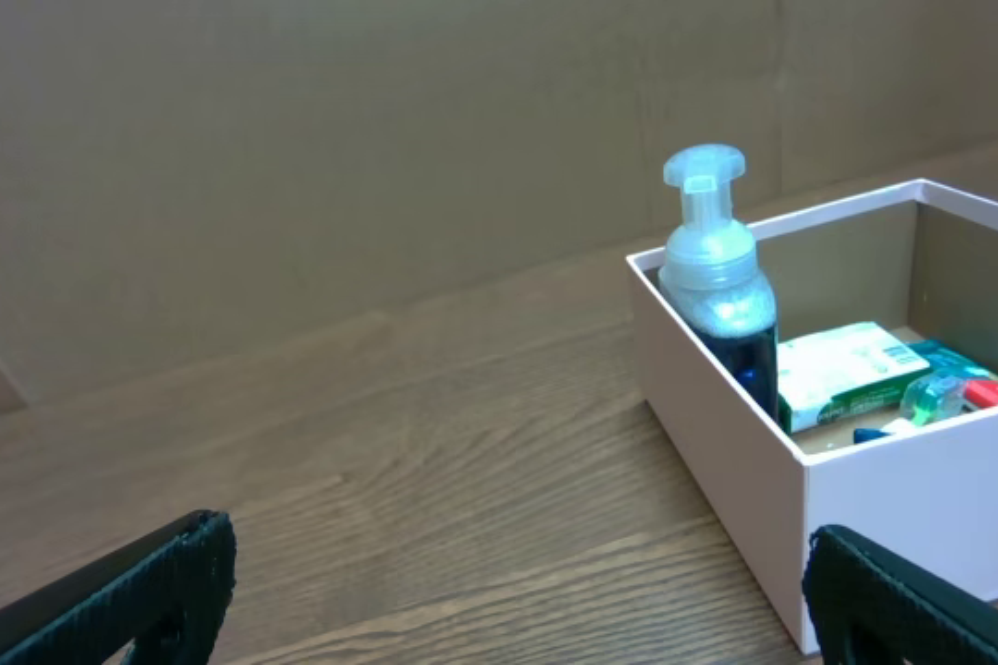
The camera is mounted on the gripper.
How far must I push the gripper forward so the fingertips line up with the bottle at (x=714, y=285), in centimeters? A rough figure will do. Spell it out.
Nineteen centimetres.
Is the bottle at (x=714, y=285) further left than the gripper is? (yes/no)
No.
